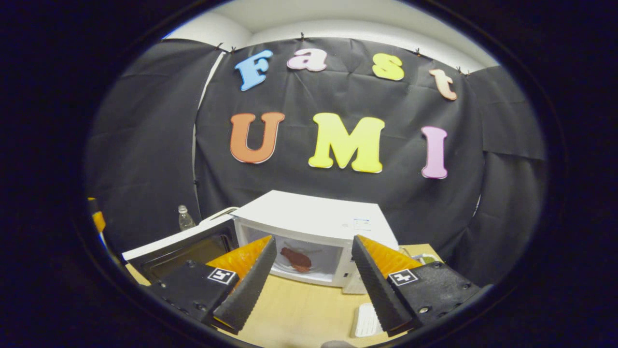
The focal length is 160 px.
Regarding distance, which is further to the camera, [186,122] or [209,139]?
[209,139]

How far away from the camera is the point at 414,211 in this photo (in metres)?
0.669

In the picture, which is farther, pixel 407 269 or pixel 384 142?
pixel 384 142

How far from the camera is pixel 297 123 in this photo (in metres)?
0.737

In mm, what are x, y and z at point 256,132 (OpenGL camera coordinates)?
(-298, 279, -765)

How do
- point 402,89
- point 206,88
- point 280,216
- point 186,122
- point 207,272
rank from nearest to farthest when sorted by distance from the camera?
point 207,272 < point 280,216 < point 186,122 < point 402,89 < point 206,88

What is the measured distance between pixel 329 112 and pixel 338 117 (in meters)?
0.056

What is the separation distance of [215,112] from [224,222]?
0.854 metres

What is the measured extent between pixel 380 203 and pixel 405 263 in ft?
2.238

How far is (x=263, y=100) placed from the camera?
0.735 m

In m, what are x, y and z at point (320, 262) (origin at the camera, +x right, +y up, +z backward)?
(0.031, -0.332, -0.465)

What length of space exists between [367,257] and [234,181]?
861 mm

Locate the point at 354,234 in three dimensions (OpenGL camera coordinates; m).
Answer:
(0.099, -0.145, -0.324)

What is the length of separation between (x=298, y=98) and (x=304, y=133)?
9.13 inches

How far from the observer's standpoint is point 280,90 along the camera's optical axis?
719 mm

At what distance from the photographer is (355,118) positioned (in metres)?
0.699

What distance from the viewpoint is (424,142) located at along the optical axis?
626mm

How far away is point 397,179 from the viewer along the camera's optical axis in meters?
0.675

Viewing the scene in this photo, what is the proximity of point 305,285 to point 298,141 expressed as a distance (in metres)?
0.696

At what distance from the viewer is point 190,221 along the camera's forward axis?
39.3cm

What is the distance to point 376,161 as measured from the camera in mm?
696

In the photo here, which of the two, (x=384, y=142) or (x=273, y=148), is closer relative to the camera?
(x=384, y=142)

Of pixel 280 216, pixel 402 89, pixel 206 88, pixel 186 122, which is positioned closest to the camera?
pixel 280 216
